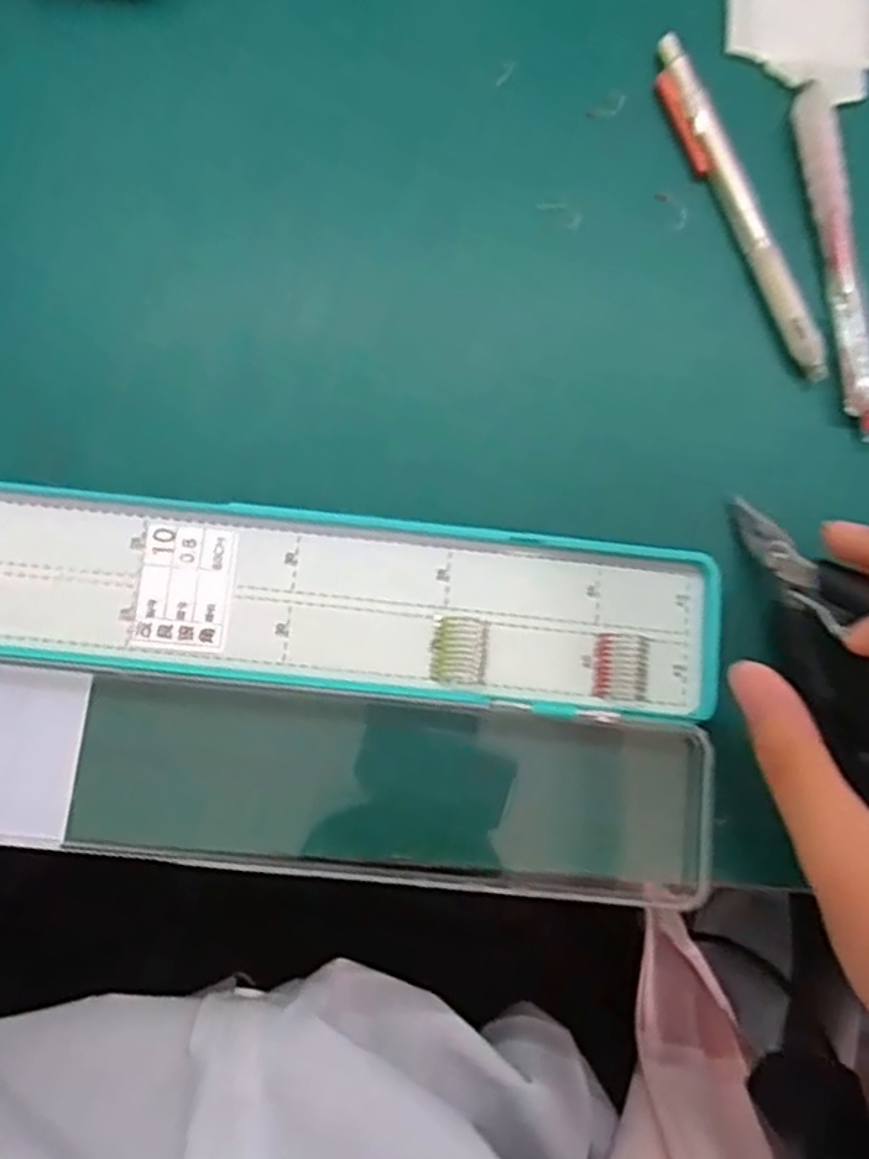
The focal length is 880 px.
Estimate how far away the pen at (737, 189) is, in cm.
32.0
